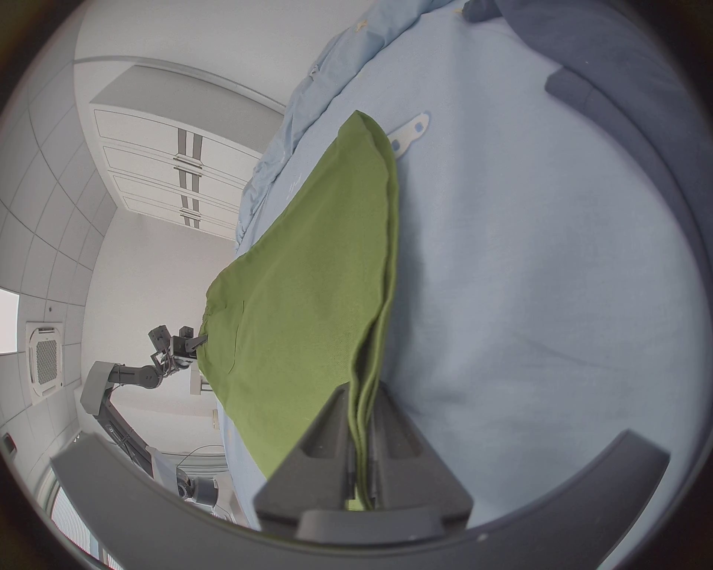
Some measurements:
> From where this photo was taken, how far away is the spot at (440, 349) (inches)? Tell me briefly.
I'd estimate 2.4 in.
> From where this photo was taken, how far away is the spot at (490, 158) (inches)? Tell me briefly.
I'd estimate 2.3 in.
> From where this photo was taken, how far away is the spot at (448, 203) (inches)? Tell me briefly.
I'd estimate 2.8 in.
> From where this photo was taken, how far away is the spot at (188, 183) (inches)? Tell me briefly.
I'd estimate 46.0 in.
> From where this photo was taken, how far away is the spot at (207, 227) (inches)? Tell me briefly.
I'd estimate 74.1 in.
